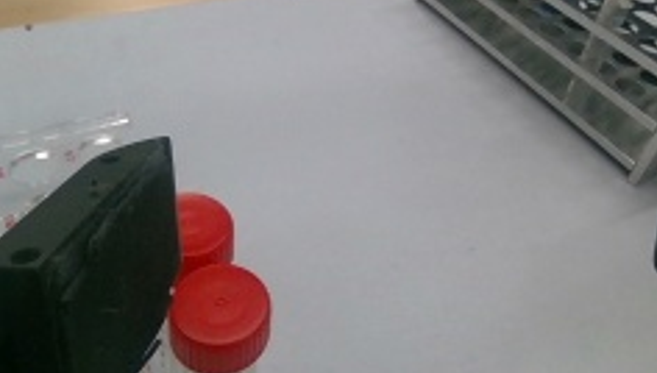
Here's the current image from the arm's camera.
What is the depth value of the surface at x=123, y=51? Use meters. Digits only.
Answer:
0.405
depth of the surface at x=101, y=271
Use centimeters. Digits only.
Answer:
7.2
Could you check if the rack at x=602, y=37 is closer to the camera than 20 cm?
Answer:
no
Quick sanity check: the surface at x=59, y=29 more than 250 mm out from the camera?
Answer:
yes
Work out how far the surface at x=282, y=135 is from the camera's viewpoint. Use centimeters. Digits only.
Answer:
36.1
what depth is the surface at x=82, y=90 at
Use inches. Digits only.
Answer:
14.6
